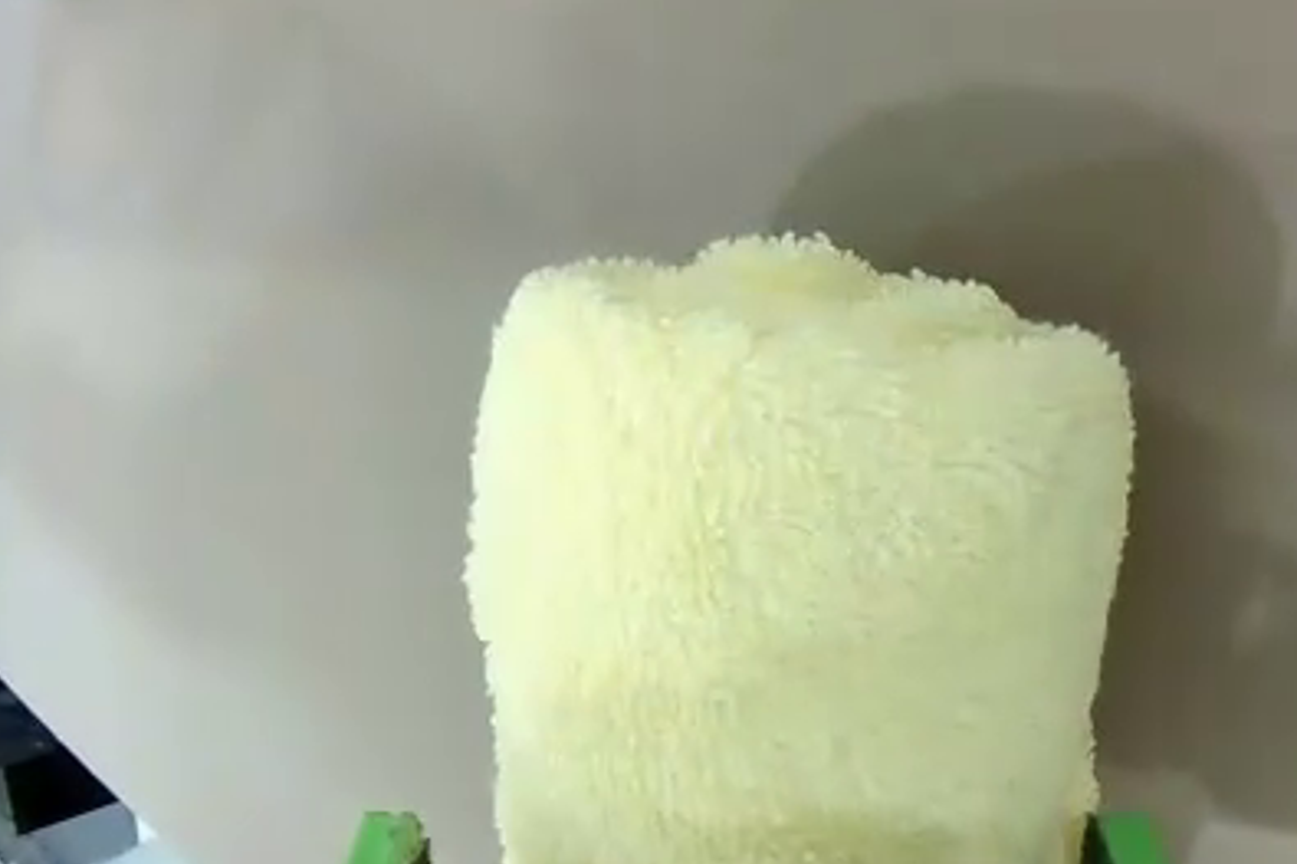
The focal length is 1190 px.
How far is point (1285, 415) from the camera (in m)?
0.144
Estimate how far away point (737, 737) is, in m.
0.119
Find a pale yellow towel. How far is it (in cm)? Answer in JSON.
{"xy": [796, 681], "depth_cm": 11.8}
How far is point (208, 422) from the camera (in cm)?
30.0
